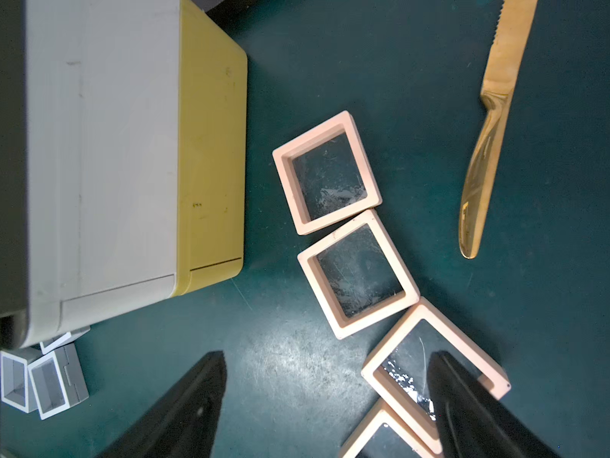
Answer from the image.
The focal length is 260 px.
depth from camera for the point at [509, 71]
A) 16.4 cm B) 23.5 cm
A
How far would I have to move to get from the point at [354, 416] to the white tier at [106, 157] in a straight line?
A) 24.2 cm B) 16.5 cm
A
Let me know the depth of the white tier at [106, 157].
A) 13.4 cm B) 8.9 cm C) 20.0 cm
A
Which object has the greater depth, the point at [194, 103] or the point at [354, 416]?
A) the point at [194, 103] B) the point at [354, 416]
B
